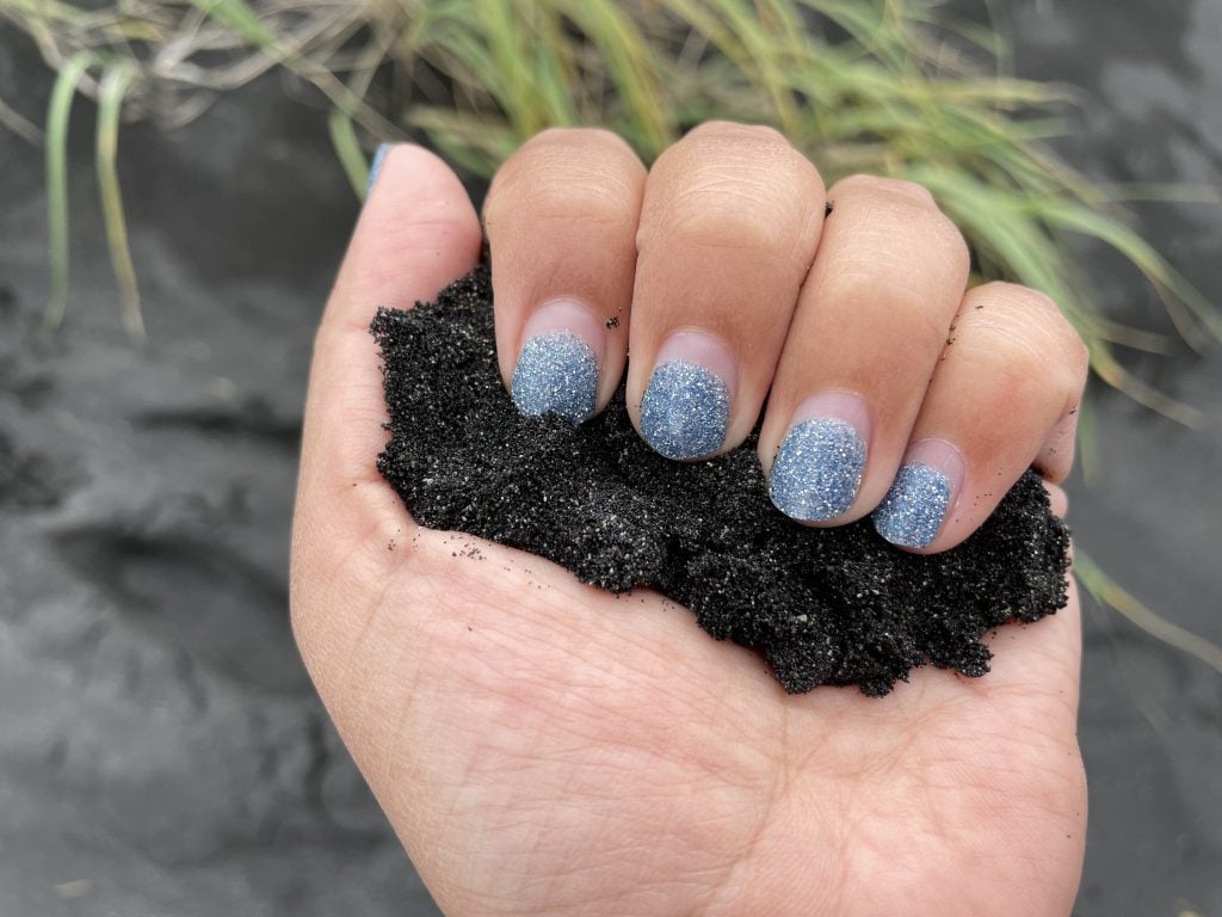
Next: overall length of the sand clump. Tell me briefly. 6.8 centimeters or so.
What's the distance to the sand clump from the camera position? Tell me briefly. Maybe 10.4 centimeters.
